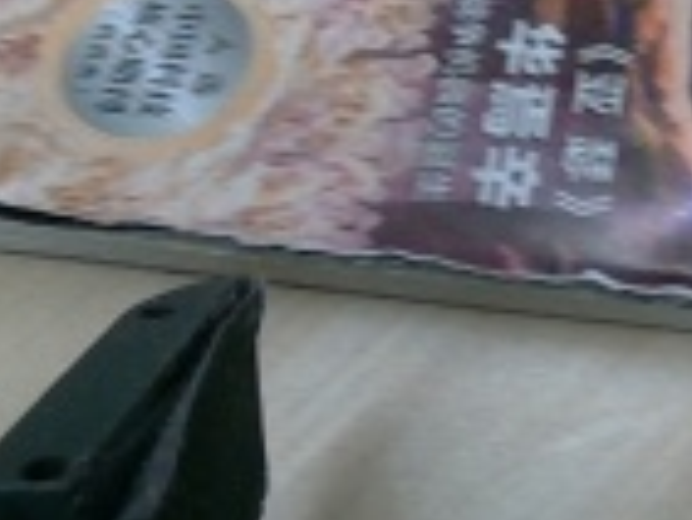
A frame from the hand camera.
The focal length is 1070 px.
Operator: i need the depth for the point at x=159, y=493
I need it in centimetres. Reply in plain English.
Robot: It's about 7.4 cm away.
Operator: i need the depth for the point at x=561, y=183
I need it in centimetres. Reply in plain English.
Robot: It's about 11.6 cm away.
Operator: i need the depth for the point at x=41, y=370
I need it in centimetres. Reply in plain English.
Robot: It's about 13.2 cm away.
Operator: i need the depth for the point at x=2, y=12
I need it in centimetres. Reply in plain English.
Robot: It's about 14.5 cm away.
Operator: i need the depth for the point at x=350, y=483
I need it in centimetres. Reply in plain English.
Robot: It's about 11.7 cm away.
